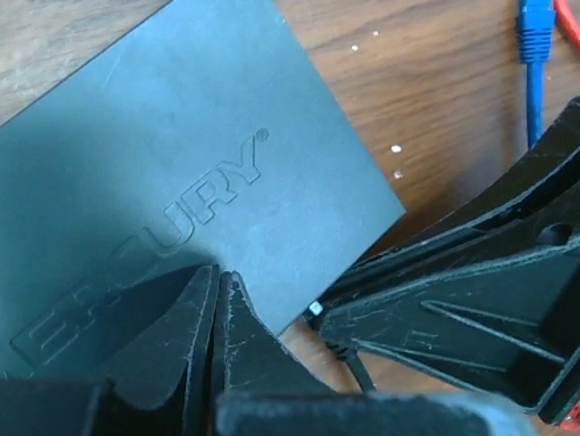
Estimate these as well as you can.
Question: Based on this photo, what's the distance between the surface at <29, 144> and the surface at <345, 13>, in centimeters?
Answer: 12.7

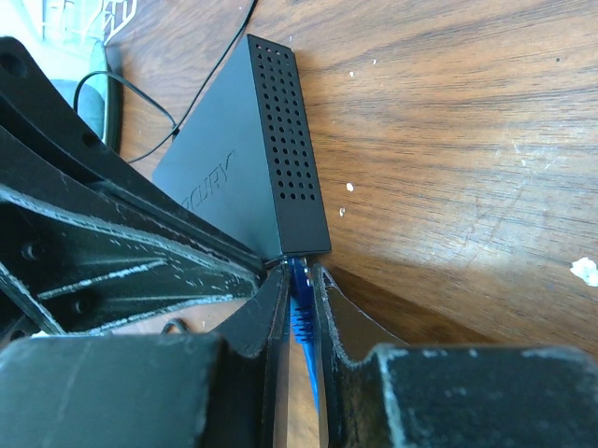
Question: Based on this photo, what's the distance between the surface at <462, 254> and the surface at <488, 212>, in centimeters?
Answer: 1.5

